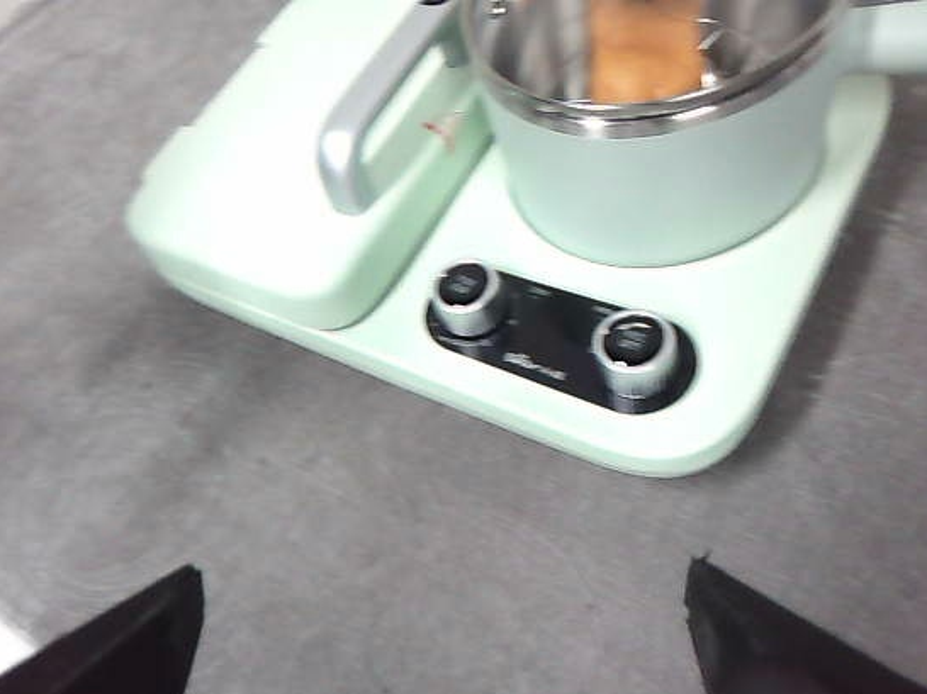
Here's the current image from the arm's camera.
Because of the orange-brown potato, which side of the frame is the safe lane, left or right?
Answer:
left
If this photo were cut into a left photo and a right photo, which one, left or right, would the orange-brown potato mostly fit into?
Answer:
right
